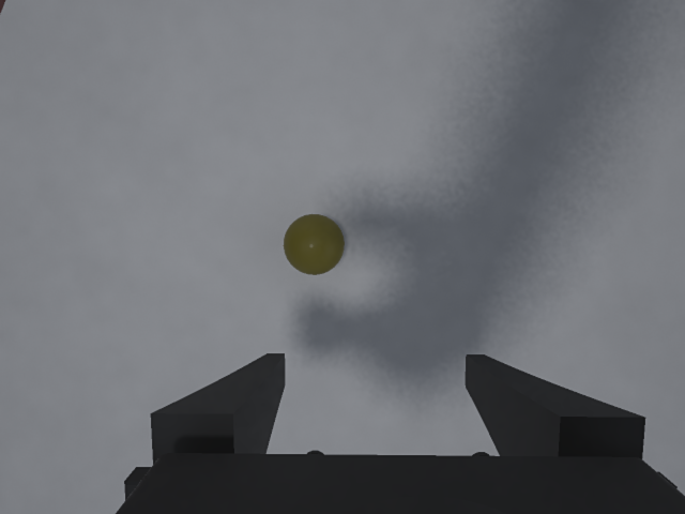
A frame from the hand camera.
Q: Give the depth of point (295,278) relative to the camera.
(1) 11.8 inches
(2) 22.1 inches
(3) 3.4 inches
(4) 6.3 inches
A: 1
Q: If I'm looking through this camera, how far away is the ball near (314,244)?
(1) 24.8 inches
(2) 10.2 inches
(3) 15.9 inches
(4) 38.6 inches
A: 2
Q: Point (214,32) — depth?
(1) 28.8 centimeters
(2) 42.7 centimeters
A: 1
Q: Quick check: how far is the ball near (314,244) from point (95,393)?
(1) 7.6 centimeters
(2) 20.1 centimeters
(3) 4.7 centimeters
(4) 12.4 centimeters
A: 2
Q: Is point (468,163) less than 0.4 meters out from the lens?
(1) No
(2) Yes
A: 2
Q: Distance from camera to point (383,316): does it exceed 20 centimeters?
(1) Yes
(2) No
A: 1
